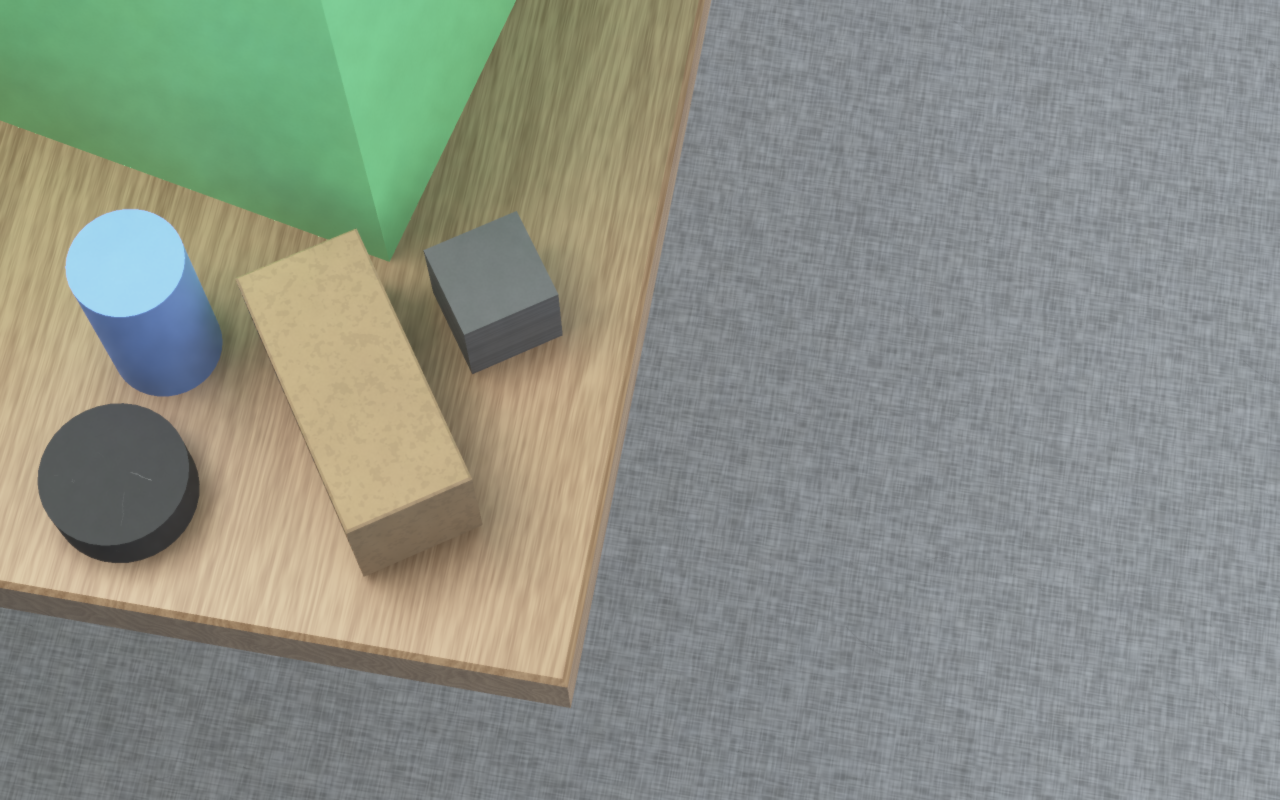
Between point (x=1193, y=10) and the cap at (x=118, y=483), the lens is nearest to the cap at (x=118, y=483).
Measured from the camera, the farther of point (x=639, y=404) and the cylinder at (x=145, y=301) is point (x=639, y=404).
The depth of the cube at (x=494, y=292) is 749 millimetres.
In this image, the depth of the box at (x=361, y=402) is roughly 722 millimetres.
The depth of point (x=393, y=64) is 717 millimetres.
The depth of point (x=296, y=374) is 726 millimetres.
Point (x=335, y=243) sits 743 millimetres from the camera.
By my estimate, point (x=378, y=438) is 718 millimetres from the camera.
